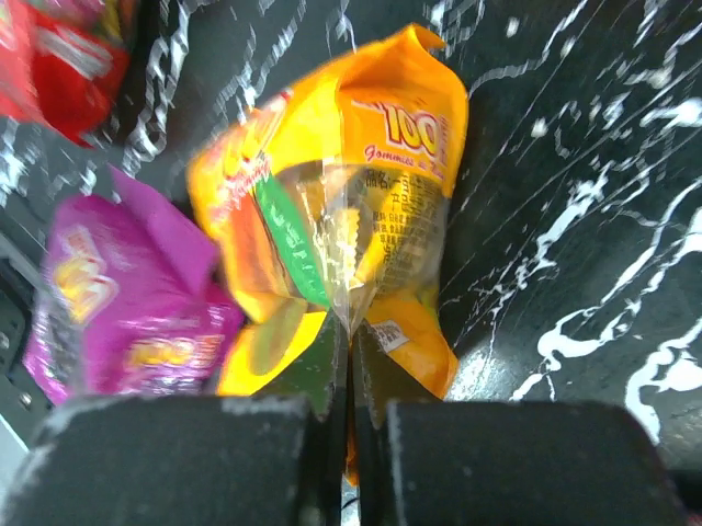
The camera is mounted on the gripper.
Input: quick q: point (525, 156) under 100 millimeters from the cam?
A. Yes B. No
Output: B. No
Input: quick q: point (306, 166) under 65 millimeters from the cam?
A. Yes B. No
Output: B. No
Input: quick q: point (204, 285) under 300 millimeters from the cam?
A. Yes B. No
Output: A. Yes
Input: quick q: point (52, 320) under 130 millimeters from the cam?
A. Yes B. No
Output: B. No
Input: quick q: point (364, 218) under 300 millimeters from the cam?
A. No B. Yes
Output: B. Yes
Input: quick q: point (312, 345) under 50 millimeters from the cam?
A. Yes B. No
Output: B. No
